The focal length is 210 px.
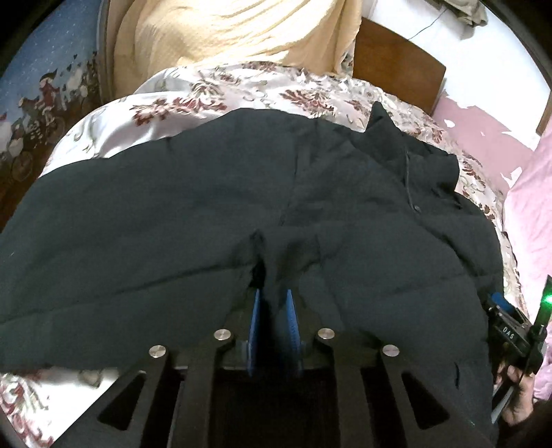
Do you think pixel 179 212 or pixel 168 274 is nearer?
pixel 168 274

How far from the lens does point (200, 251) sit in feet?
0.429

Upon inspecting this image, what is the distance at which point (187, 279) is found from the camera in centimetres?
11.8

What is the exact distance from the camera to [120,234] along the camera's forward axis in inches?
4.87

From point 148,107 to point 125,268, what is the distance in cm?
20.0

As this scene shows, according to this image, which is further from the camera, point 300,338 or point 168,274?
point 168,274

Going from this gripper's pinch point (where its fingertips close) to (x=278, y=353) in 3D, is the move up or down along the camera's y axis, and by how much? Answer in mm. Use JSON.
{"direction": "down", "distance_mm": 27}

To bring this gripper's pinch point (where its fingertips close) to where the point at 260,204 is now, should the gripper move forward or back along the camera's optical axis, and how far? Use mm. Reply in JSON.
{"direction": "forward", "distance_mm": 33}

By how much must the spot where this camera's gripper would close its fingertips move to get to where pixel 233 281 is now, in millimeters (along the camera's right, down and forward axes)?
(-23, -10, -8)

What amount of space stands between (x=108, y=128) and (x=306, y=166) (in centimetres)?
23.8

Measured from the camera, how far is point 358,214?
0.184 meters

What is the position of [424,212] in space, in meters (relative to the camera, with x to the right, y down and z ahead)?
(0.203, -0.036, 0.230)

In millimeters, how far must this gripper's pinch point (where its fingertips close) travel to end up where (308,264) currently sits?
33

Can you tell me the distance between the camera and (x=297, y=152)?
0.209 metres

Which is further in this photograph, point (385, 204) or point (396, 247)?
point (385, 204)

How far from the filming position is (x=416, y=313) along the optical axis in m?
0.131

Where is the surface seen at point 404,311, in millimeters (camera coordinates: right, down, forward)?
(100, 54, 132)

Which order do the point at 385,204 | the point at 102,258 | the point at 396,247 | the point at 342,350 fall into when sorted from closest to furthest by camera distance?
the point at 342,350 < the point at 102,258 < the point at 396,247 < the point at 385,204

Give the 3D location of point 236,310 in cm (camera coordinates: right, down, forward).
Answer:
(-1.7, 3.4, 9.6)

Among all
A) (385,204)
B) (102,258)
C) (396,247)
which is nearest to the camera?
(102,258)

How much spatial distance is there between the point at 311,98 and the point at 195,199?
421 mm

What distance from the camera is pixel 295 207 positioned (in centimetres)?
17.1

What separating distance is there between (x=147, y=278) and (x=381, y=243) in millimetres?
184

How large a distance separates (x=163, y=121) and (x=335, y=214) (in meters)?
0.215

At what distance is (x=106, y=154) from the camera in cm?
17.5

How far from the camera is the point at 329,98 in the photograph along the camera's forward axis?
450 mm

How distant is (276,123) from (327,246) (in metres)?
0.159
